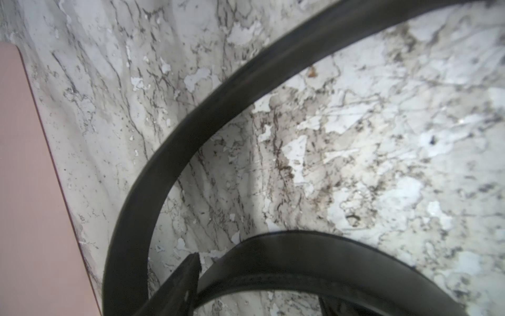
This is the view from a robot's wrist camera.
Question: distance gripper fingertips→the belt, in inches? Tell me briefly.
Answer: 1.4 inches away.

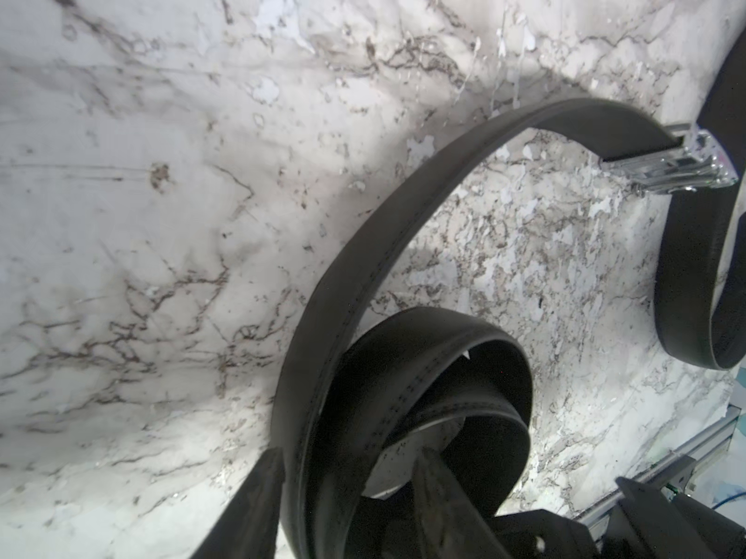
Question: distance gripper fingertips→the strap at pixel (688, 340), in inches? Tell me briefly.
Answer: 13.9 inches away.

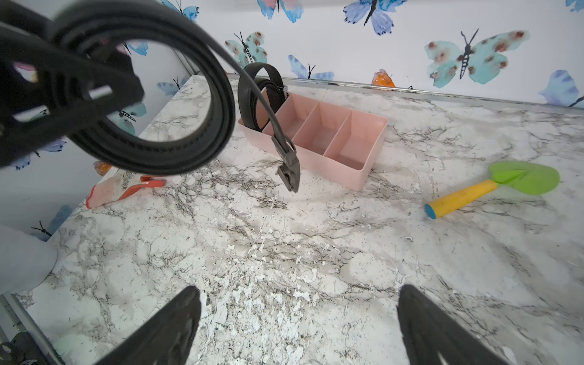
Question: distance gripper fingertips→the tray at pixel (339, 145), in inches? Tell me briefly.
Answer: 13.8 inches away.

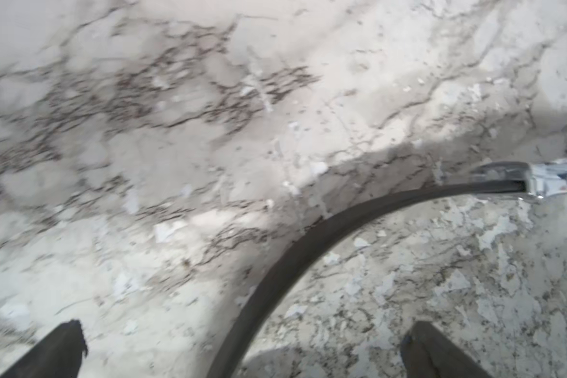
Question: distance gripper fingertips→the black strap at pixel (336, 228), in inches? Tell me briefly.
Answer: 4.4 inches away.

